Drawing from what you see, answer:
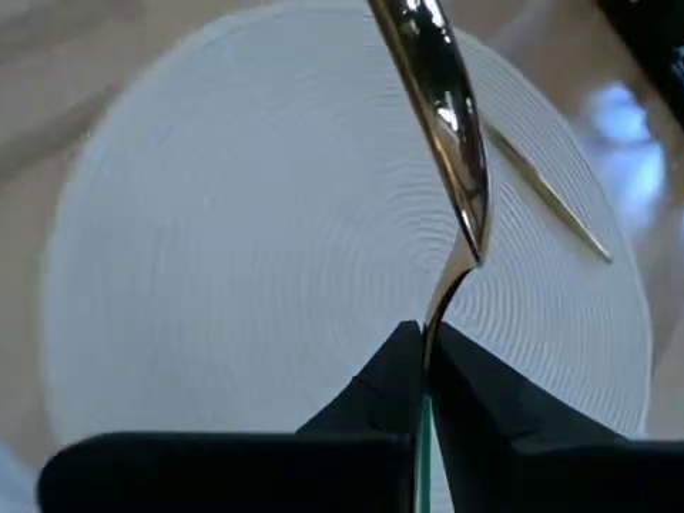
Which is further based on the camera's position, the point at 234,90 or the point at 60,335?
the point at 234,90

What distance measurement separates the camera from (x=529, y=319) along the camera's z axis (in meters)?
0.27

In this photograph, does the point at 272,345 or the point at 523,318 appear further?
the point at 523,318

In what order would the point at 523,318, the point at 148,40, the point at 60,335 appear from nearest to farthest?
the point at 60,335 → the point at 148,40 → the point at 523,318

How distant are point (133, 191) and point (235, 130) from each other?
0.06 metres

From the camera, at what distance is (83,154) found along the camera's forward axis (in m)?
0.19

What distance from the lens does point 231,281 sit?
202mm

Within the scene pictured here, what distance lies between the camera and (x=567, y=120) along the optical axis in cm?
34.1

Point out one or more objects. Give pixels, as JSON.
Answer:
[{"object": "shiny gold spoon", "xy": [446, 128]}]

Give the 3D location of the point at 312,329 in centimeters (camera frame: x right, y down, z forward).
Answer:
(-1.3, 3.4, 21.2)

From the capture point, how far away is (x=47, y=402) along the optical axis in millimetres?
167

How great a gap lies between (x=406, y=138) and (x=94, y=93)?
0.15 meters

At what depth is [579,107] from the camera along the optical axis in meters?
0.35

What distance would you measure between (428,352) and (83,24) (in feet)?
0.69

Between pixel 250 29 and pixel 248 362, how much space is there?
0.16m

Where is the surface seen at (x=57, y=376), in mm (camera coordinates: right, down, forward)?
(-102, 43, 170)

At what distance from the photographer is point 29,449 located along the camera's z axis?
162mm

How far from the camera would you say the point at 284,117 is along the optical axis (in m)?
0.23
